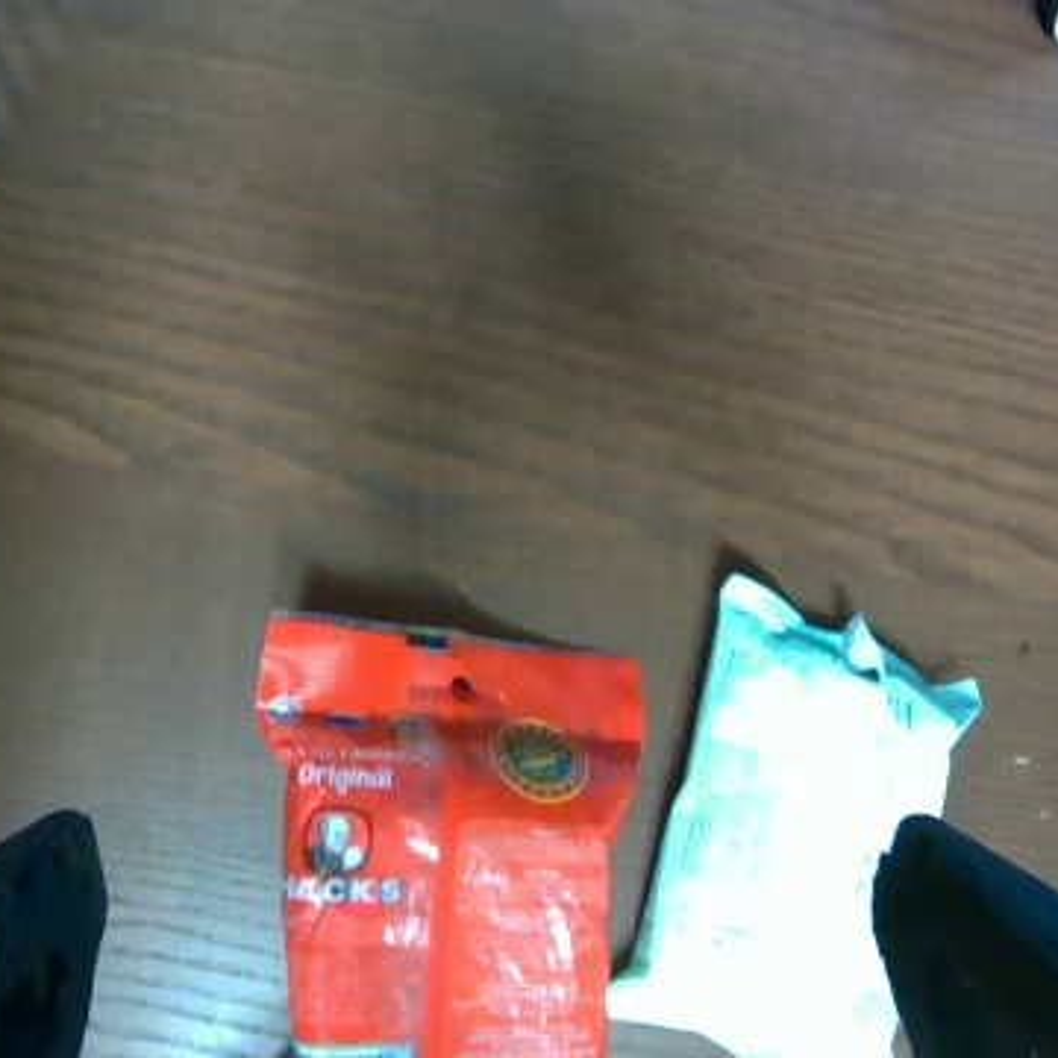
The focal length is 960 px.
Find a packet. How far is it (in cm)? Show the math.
Location: (454, 739)
Endpoints: (286, 836), (612, 836)
Apparent span = 612 − 286 = 326 px
True span ≈ 8.7 cm
Depth = focal length × true span / apparent span = 960 × 8.7 / 326 = 25.6 cm
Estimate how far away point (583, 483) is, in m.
0.30
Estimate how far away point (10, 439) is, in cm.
29.0
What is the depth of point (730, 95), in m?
0.33
